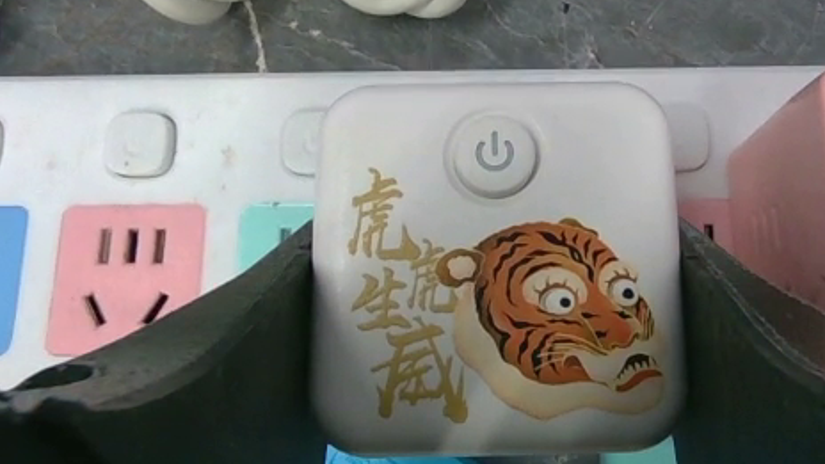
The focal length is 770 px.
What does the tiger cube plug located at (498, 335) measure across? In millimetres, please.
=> About 54 mm
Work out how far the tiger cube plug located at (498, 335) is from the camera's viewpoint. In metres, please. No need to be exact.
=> About 0.11 m
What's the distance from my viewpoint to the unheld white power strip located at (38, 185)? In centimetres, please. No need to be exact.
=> About 18 cm
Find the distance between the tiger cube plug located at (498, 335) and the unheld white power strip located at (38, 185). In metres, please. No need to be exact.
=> About 0.13 m
